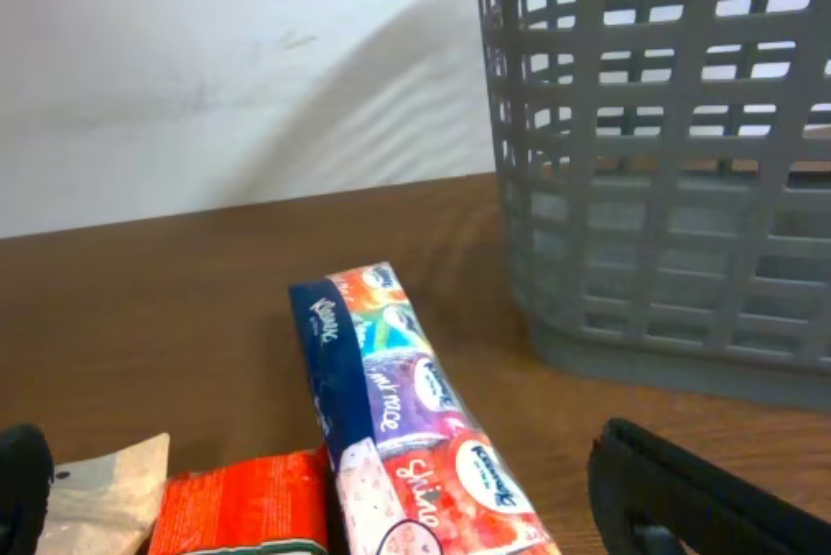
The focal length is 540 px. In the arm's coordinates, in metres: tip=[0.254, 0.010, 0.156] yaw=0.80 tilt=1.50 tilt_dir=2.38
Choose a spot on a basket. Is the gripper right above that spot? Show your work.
Basket: at (675, 79)
Where the gripper would land: below the image
Error right in the image ≈ 0.134 m
Error up in the image ≈ 0.145 m
Image right, in the arm's axes = (cos(yaw), sin(yaw)) = (cos(0.80), sin(0.80)) = (0.697, 0.717)
Image up, in the arm's axes = (-sin(yaw), cos(yaw)) = (-0.717, 0.697)
Move = error right × image right + error up × image up = 0.134 × (0.697, 0.717) + 0.145 × (-0.717, 0.697) = (-0.011, 0.197) m
Target = tip + move = (0.254, 0.010) + (-0.011, 0.197) = (0.243, 0.207) m
Length of the move = √((-0.011)² + 0.197²) = 0.197 m
Lined up (within 0.02 m)? 0.197 ≥ 0.02, so no
